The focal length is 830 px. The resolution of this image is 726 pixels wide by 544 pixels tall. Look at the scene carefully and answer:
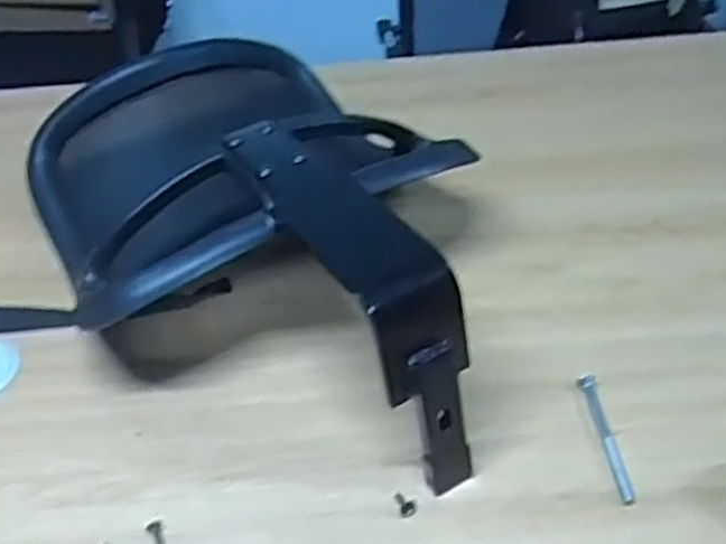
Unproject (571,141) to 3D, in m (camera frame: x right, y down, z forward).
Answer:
(0.277, -0.173, 1.117)

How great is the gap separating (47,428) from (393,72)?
0.711 meters

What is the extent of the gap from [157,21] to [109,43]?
0.563ft

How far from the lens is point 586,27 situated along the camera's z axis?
130.1 cm

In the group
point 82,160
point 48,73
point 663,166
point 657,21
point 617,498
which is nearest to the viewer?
point 617,498

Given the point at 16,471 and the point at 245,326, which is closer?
the point at 16,471

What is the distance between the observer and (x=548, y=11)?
1347mm

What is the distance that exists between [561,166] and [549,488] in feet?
1.763

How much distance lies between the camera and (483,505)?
0.687 metres

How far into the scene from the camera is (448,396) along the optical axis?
0.651 m

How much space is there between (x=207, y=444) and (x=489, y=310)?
12.25 inches

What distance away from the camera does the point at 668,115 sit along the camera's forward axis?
1090mm

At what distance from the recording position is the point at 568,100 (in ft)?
3.704

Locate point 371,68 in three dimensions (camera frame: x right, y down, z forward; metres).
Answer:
(0.012, -0.294, 1.204)

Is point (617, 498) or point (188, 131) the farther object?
point (188, 131)

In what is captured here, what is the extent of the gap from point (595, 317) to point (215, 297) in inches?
14.75

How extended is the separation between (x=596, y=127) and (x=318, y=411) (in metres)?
0.601

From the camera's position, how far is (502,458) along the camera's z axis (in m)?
0.708

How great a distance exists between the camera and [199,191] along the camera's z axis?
2.555 ft

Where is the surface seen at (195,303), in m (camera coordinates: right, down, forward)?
(-0.166, 0.032, 0.817)

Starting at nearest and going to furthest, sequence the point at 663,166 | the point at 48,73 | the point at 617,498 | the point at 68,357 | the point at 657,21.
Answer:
the point at 617,498, the point at 68,357, the point at 663,166, the point at 657,21, the point at 48,73

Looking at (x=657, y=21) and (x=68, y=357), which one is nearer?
(x=68, y=357)

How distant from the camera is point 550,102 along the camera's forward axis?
3.723 feet
